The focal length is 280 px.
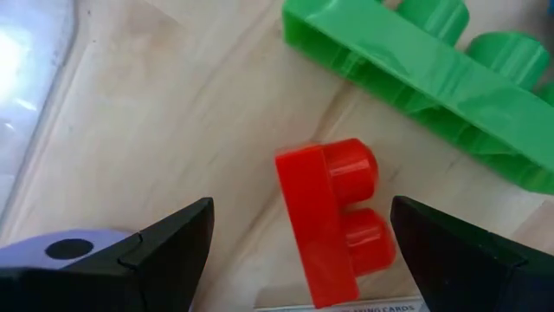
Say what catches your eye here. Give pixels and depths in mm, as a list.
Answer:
- small red brick [333, 217]: 107 mm
- long green brick [434, 78]: 94 mm

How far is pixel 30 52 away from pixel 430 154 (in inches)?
8.10

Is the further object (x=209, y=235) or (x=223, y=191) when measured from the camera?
(x=223, y=191)

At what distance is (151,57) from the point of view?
0.14 m

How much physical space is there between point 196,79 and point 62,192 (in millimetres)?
100

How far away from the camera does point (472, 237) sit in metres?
0.07

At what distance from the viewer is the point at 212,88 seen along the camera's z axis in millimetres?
136

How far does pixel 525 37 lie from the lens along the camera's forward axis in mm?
96

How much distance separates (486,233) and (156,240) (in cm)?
8.6

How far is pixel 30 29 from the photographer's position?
14.2cm

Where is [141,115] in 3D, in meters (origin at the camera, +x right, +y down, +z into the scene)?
(-0.070, -0.022, 0.142)

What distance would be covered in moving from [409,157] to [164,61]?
126mm

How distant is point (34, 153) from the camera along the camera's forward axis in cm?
15.2

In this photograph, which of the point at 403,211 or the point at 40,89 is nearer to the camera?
the point at 403,211

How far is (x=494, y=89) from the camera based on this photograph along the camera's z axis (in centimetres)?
9.3

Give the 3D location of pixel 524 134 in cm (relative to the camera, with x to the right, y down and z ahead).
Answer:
(8.2, -0.8, 9.3)

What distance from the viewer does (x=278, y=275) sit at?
0.15 m

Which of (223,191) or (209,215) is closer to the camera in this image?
(209,215)
